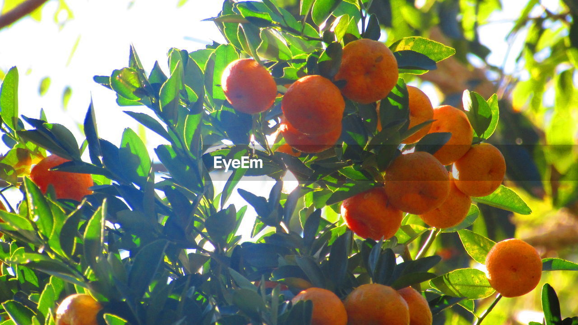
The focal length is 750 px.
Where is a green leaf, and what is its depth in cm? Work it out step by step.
Position in the image: (95, 237)
Edges: (92, 269), (103, 203)
Size in the image = √((103 − 92)² + (269 − 203)²) = 67 px
Actual size ≈ 5.1 cm
Depth = focal length × actual size ÷ size in the image = 750 × 5.1 ÷ 67 = 57.1 cm
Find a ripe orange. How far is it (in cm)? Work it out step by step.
Position in the image: (376, 306)
Edges: (345, 302), (408, 310)
Size in the image = √((408 − 345)² + (310 − 302)²) = 64 px
Actual size ≈ 5.1 cm
Depth = focal length × actual size ÷ size in the image = 750 × 5.1 ÷ 64 = 59.8 cm
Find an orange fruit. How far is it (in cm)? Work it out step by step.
Position in the image: (417, 182)
Edges: (385, 177), (449, 188)
Size in the image = √((449 − 385)² + (188 − 177)²) = 65 px
Actual size ≈ 5.7 cm
Depth = focal length × actual size ÷ size in the image = 750 × 5.7 ÷ 65 = 65.8 cm
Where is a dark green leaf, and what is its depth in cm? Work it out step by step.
Position in the image: (423, 47)
Edges: (392, 44), (455, 53)
Size in the image = √((455 − 392)² + (53 − 44)²) = 64 px
Actual size ≈ 6.1 cm
Depth = focal length × actual size ÷ size in the image = 750 × 6.1 ÷ 64 = 71.5 cm
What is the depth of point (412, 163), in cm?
65.8
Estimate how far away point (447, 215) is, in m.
0.721
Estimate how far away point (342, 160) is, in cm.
68.7
